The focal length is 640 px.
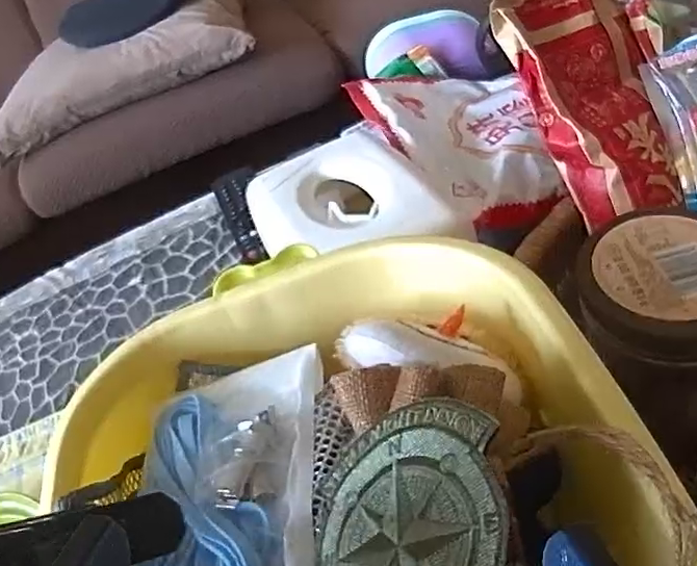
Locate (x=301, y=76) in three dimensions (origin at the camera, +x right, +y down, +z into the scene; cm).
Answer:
(-8.2, -36.5, 108.9)

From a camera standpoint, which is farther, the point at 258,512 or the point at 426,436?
the point at 258,512

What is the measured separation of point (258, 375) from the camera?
267 millimetres

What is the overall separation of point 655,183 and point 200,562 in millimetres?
318

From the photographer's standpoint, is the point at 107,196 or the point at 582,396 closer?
the point at 582,396

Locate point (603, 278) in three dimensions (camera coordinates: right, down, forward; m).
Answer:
(0.122, -0.004, 0.291)

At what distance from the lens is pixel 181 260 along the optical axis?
617 mm

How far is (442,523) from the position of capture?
0.159m

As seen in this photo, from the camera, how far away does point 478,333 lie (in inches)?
10.03

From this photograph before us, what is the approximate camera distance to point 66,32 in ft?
3.508

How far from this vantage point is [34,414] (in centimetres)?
50.7

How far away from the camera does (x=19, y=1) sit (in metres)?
1.393

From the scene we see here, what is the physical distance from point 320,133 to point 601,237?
2.934 ft

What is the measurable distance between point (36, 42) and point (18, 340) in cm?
116.9

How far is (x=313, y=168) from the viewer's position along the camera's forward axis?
1.542 ft

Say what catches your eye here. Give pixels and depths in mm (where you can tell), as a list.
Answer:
- blue cord [207, 525]
- yellow tub [570, 389]: 203 mm

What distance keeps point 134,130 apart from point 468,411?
1008 mm

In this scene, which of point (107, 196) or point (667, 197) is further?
point (107, 196)
